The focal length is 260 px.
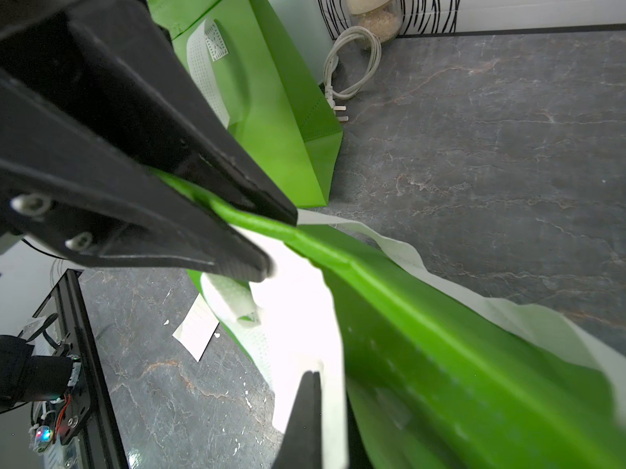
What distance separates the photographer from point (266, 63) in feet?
0.82

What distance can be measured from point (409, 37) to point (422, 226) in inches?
12.71

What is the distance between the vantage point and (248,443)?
284 millimetres

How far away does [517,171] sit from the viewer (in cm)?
25.8

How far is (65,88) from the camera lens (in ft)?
0.26

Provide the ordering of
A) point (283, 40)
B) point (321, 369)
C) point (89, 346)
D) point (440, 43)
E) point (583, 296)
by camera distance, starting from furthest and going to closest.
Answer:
point (89, 346)
point (440, 43)
point (283, 40)
point (583, 296)
point (321, 369)

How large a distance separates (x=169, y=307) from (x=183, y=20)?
37.0 centimetres

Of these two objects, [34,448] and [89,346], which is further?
[89,346]

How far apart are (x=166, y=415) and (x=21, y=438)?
36.0 cm

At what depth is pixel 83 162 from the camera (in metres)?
0.06

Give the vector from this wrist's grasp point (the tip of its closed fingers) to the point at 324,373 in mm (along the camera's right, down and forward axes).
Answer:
(0, -12, -18)

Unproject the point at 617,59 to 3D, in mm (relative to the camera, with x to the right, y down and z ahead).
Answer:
(306, -164, 254)

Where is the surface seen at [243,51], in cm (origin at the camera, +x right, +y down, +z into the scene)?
(-6.5, -16.3, 25.1)

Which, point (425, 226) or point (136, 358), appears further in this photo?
point (136, 358)

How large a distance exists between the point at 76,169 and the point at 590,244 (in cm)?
32.0

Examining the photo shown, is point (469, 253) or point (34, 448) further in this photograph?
point (34, 448)

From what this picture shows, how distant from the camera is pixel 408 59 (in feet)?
1.30

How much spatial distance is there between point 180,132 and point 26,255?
2.708 feet

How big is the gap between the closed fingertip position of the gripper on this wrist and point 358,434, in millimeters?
30

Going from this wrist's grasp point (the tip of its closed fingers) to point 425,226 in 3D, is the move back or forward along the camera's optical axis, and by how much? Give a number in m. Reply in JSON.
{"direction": "forward", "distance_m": 0.187}

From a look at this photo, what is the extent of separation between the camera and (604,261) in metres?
0.20

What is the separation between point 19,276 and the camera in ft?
2.06

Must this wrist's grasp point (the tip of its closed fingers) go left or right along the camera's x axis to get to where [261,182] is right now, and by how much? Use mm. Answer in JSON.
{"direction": "left", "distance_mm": 20}

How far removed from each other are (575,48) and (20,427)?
991mm

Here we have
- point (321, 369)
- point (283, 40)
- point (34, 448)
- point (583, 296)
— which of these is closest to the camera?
point (321, 369)

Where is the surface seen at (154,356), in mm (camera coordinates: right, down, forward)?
(-241, 173, 407)

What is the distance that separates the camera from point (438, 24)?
411 mm
